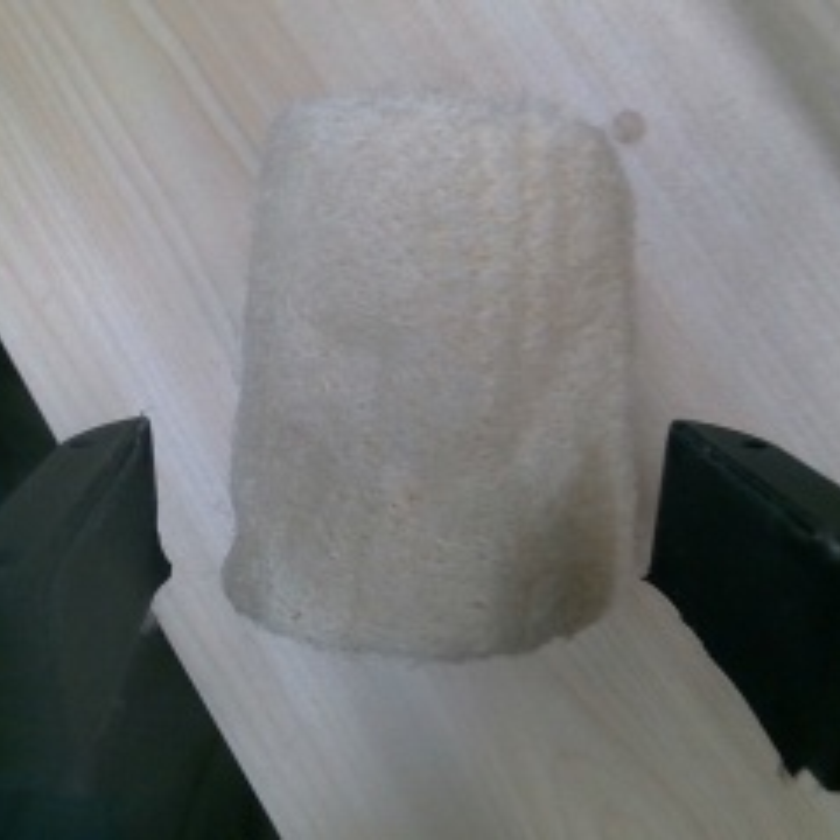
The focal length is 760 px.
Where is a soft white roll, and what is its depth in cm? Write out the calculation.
Pixel: (435, 376)
Opposite edges: (421, 655), (455, 96)
Span in pixels = √((455 − 421)² + (655 − 96)²) = 560 px
Physical span ≈ 7.5 cm
Depth = focal length × physical span ÷ span in pixels = 760 × 7.5 ÷ 560 = 10.2 cm
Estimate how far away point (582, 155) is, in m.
0.10
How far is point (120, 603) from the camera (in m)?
0.08
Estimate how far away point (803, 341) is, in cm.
13.6
